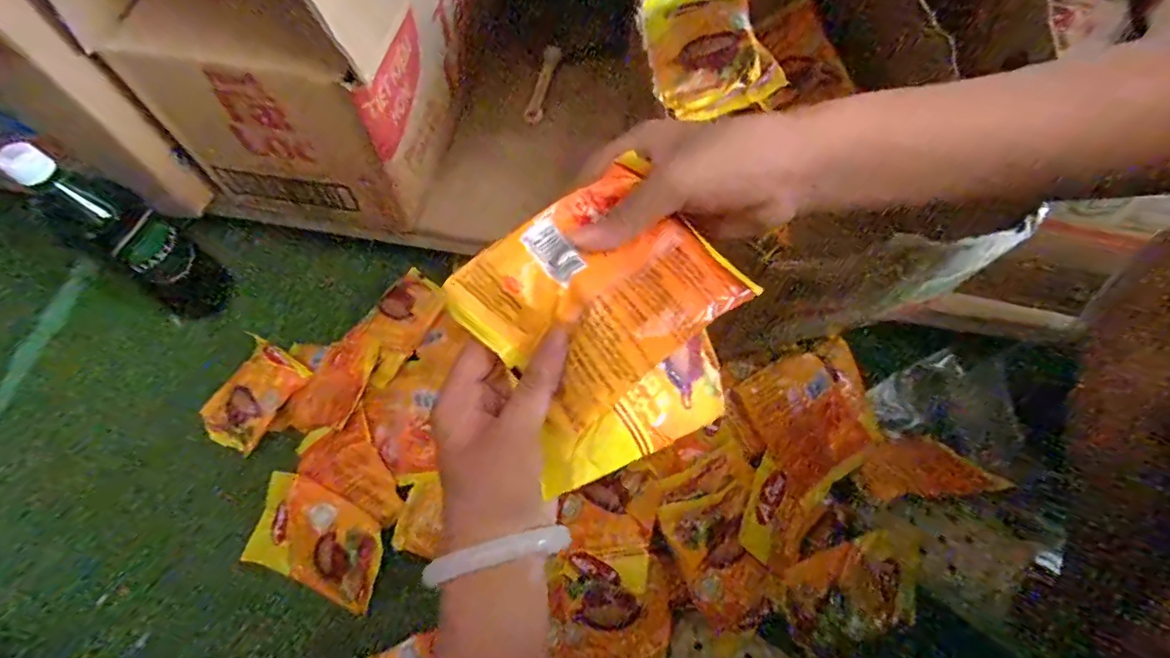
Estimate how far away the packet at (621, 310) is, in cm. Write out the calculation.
Endpoints: (503, 365), (686, 222)
Actual span ≈ 11.8 cm
Span in the image = sqrt((686 - 503)^2 + (365 - 222)^2) = 232 px
Focal length ≈ 510 px
Depth = focal length * actual span / span in the image = 510 * 11.8 / 232 = 25.9 cm
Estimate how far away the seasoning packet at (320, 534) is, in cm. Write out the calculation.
Endpoints: (261, 513), (379, 569)
Actual span ≈ 12.8 cm
Span in the image = sqrt((379 - 261)^2 + (569 - 513)^2) = 131 px
Depth = focal length * actual span / span in the image = 510 * 12.8 / 131 = 49.8 cm
